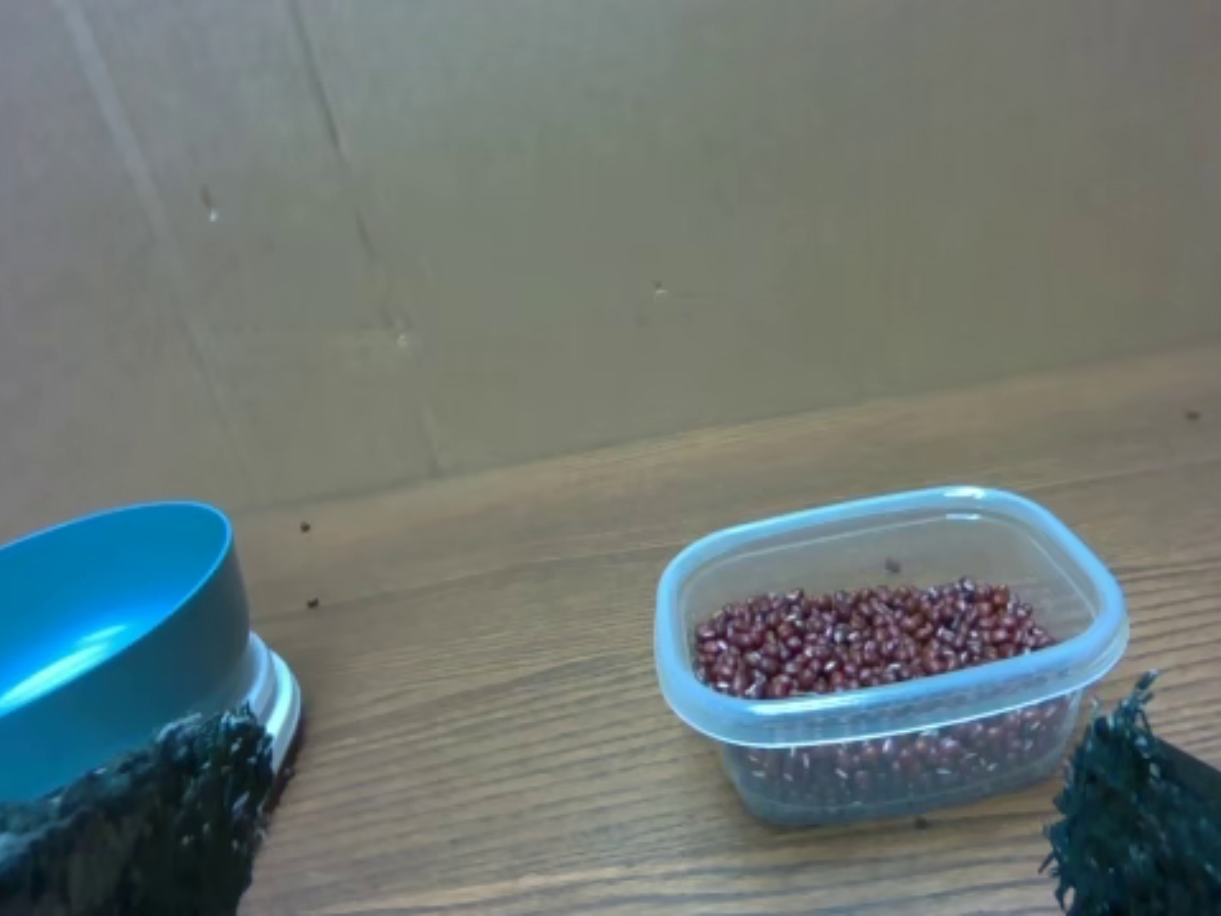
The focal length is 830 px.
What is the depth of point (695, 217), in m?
0.57
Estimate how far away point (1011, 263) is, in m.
0.59
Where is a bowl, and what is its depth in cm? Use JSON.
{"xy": [983, 716], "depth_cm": 24.7}
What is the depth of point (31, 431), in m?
0.61
